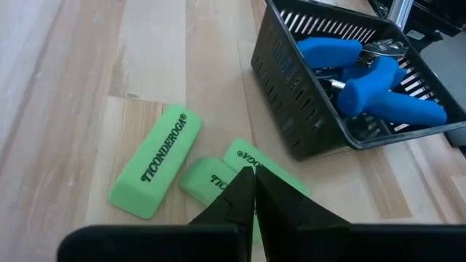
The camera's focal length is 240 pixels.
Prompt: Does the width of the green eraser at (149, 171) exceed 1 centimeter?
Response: yes

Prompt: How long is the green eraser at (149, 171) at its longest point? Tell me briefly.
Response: It's 6.0 centimeters long.

